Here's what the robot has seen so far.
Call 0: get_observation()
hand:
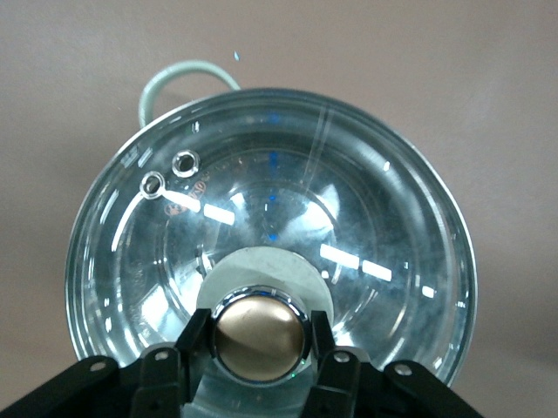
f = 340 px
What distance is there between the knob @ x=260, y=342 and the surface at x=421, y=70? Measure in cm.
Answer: Roughly 30.3 cm
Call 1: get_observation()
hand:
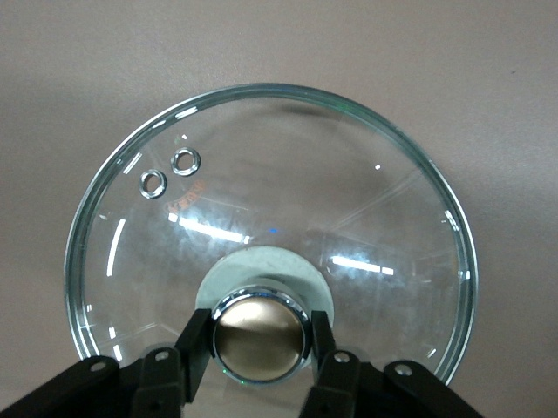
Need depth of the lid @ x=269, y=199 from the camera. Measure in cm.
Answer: Roughly 23.1 cm
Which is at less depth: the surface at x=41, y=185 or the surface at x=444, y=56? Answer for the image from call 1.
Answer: The surface at x=444, y=56
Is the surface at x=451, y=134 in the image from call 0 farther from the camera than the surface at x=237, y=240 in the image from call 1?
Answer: Yes
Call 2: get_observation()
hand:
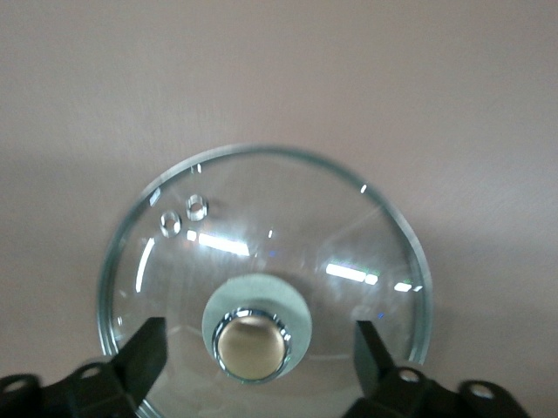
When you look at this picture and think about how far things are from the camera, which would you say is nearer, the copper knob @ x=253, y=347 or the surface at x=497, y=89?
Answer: The copper knob @ x=253, y=347
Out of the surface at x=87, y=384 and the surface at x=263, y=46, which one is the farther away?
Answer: The surface at x=263, y=46
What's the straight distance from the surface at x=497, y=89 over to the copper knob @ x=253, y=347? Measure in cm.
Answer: Roughly 23.6 cm
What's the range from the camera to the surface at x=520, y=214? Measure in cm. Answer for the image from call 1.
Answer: Roughly 23.8 cm
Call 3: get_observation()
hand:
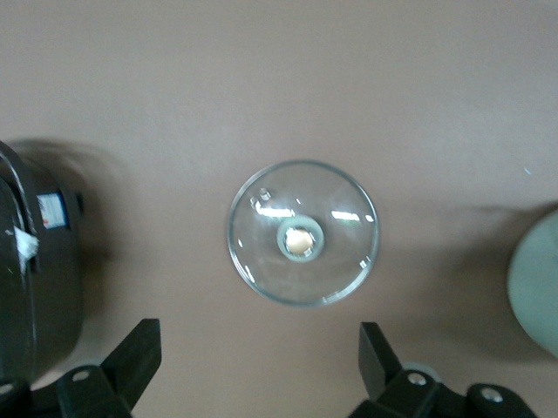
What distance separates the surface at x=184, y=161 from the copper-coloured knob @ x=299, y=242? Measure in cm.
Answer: Roughly 23.1 cm
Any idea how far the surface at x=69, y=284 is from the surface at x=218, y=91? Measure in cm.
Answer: Roughly 37.5 cm
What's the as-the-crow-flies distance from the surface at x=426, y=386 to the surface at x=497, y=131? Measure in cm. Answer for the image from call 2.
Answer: Roughly 20.5 cm
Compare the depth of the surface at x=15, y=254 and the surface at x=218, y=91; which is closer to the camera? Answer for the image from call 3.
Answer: The surface at x=15, y=254
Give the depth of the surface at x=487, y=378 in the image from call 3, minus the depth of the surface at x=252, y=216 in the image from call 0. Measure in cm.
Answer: 32.1 cm
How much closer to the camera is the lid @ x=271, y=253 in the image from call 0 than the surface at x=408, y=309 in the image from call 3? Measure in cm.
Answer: 37.3 cm
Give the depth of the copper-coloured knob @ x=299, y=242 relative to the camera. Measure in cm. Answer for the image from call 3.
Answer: Roughly 48.8 cm
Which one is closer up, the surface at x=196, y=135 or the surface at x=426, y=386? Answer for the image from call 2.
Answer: The surface at x=426, y=386
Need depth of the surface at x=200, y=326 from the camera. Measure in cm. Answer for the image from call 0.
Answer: Roughly 14.2 cm
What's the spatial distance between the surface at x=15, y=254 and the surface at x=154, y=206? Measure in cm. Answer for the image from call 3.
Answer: Roughly 19.8 cm
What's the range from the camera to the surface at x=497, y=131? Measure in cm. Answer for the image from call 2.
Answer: Roughly 23.6 cm
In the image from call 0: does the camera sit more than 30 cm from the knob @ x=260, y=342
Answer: No
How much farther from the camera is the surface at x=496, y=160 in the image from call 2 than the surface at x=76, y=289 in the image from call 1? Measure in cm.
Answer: 4.3 cm
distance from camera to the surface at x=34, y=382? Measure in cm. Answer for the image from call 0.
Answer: Roughly 36.4 cm
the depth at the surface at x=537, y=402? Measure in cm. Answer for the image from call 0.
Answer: Roughly 37.4 cm
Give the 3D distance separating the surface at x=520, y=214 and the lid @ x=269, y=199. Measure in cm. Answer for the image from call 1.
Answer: Roughly 17.8 cm
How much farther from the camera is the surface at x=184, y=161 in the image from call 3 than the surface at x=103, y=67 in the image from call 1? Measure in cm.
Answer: 31.0 cm
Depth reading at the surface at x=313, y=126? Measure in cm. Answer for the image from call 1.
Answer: Roughly 22.4 cm
